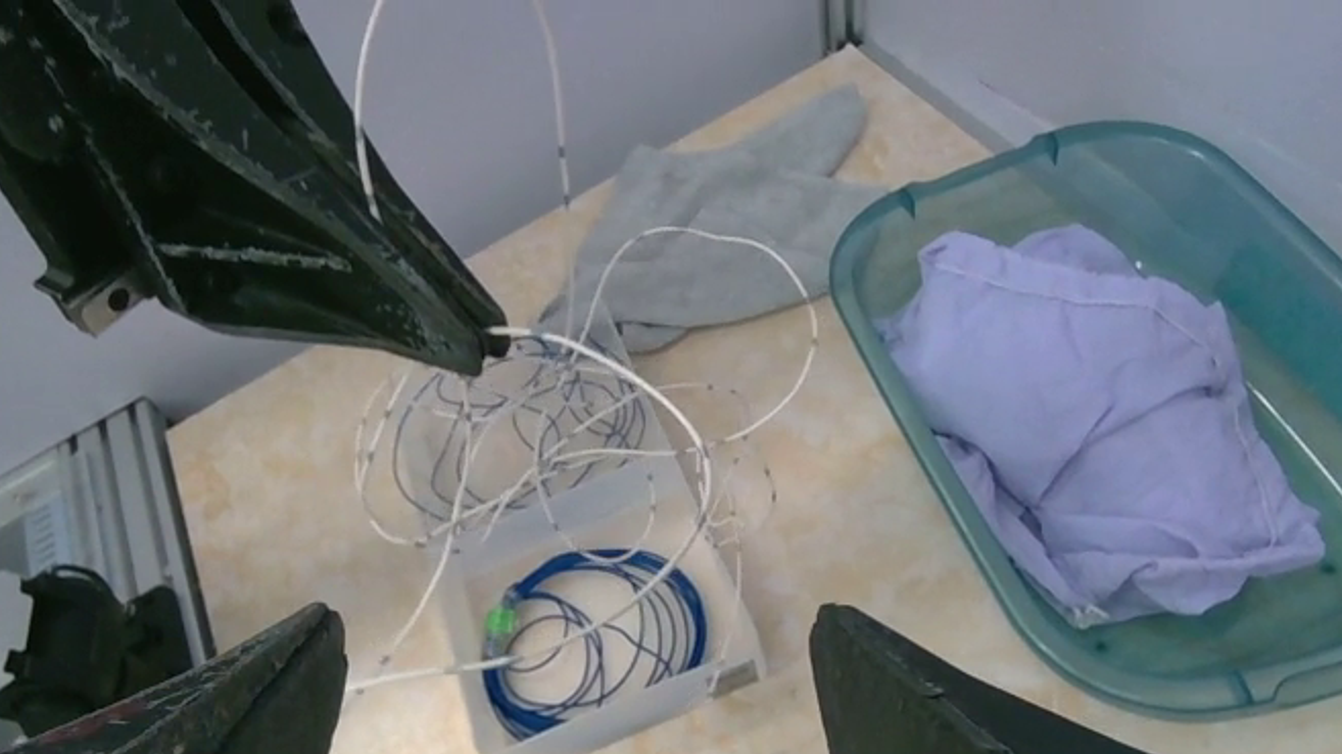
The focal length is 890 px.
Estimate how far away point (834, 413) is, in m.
0.61
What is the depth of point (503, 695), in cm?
55.3
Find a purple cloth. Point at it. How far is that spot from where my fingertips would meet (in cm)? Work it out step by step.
Where the fingertips would meet: pixel (583, 618), depth ~ 14.9 cm
Purple cloth: pixel (1067, 362), depth ~ 48.0 cm
Forward = object depth - fingertip depth = 48.0 - 14.9 = 33.1 cm
Right of the fingertips ~ 25.5 cm
Down from the fingertips ~ -9.4 cm
Total distance = sqrt(forward**2 + right**2 + down**2) = sqrt(33.1**2 + 25.5**2 + (-9.4)**2) = 42.8 cm
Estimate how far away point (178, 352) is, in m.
0.78
